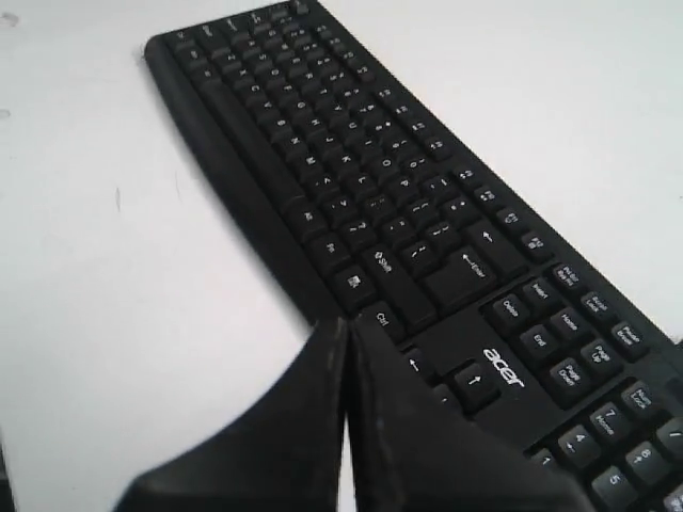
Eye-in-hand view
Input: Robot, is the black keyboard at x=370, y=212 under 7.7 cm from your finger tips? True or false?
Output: false
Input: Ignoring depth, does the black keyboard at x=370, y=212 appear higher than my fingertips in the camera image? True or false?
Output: true
